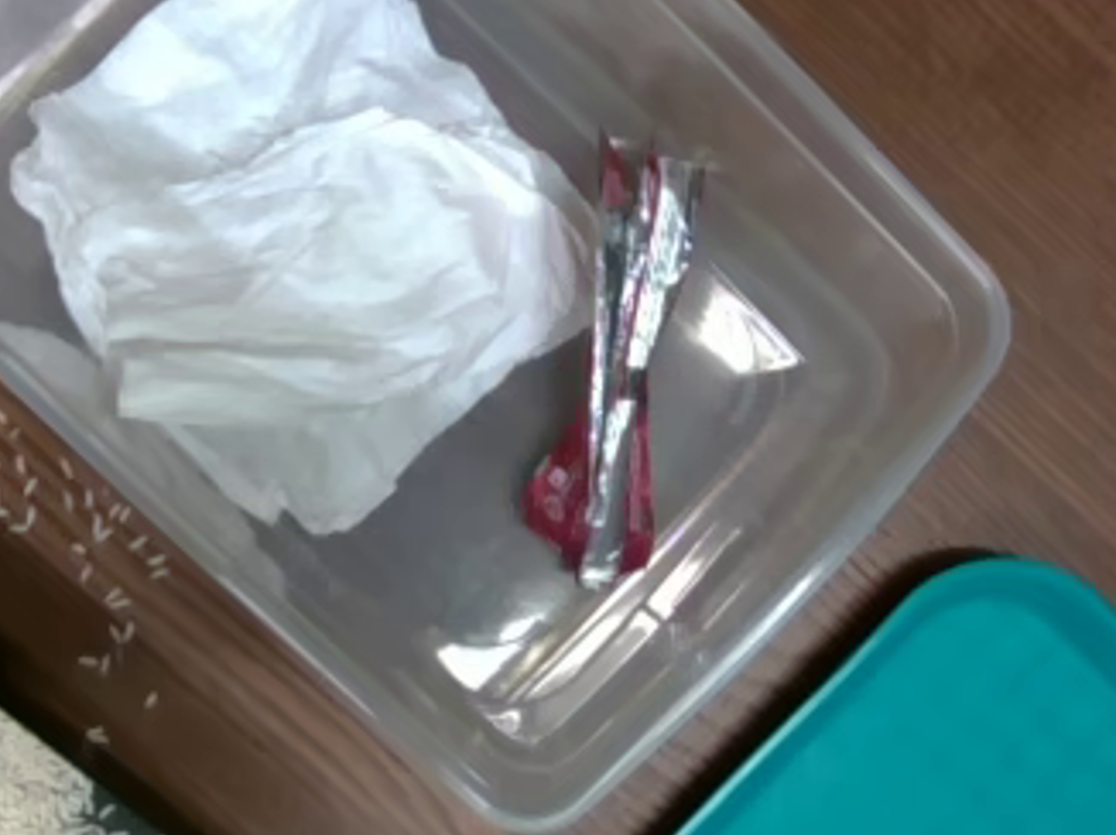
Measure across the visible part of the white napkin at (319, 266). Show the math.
Real size ~ 15.6 cm
Opposite edges: (129, 34), (448, 423)
Size in the image = sqrt((448 - 129)**2 + (423 - 34)**2) = 503 px
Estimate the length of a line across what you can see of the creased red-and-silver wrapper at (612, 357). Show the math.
Real size ~ 12.5 cm
Opposite edges: (582, 582), (641, 155)
Size in the image = sqrt((641 - 582)**2 + (582 - 155)**2) = 431 px
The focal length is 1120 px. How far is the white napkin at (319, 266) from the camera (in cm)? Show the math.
Distance from the camera = focal length * real size / size in the image = 1120 * 15.6 / 503 = 34.7 cm
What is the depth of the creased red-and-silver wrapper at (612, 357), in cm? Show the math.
Distance from the camera = focal length * real size / size in the image = 1120 * 12.5 / 431 = 32.5 cm
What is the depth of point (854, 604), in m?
0.381
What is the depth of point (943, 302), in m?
0.282
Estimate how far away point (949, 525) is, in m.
0.383
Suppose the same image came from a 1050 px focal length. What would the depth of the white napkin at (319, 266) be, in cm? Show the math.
Distance from the camera = focal length * real size / size in the image = 1050 * 15.6 / 503 = 32.6 cm
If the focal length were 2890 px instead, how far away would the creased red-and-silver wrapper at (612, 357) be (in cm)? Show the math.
Distance from the camera = focal length * real size / size in the image = 2890 * 12.5 / 431 = 83.8 cm
